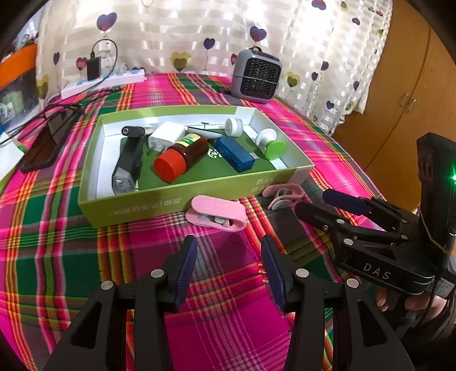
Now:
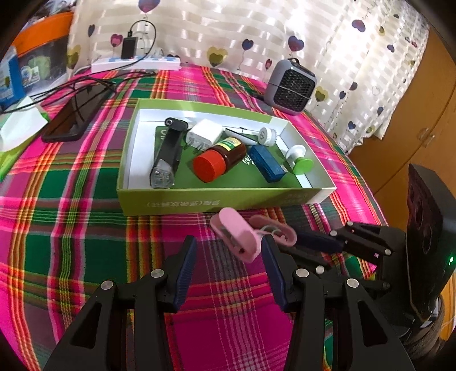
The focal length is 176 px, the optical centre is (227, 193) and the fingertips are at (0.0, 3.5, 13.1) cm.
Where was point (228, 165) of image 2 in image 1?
[189, 161]
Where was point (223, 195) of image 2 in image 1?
[183, 192]
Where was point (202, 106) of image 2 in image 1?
[163, 109]
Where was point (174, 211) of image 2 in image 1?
[139, 216]
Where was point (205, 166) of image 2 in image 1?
[165, 167]
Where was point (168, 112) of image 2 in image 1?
[130, 122]
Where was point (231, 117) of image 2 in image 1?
[194, 115]
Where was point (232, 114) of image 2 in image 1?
[194, 111]
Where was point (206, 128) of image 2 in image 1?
[167, 130]
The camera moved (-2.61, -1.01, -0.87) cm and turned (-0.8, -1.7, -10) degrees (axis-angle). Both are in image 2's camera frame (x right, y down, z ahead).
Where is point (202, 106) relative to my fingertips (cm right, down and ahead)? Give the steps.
Match in image 1: (163, 109)
Lens distortion: too large to triangulate
Depth by eye ≈ 21.2 cm
Right of the camera ≈ -3.3 cm
Down from the camera ≈ -11.7 cm
Offset = (right, down, depth) - fingertips = (-3.3, -11.7, 21.2) - (0.0, 3.5, 13.1) = (-3.3, -15.2, 8.1) cm
If I closed now, would that point be between the fingertips? no
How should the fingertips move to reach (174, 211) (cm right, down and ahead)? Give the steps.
Match in image 1: (139, 216)
Lens distortion: too large to triangulate
Depth by eye ≈ 13.9 cm
Right of the camera ≈ -4.4 cm
Down from the camera ≈ 1.4 cm
Offset = (right, down, depth) - fingertips = (-4.4, 1.4, 13.9) - (0.0, 3.5, 13.1) = (-4.4, -2.1, 0.8) cm
If I closed now, would that point be between the fingertips? maybe
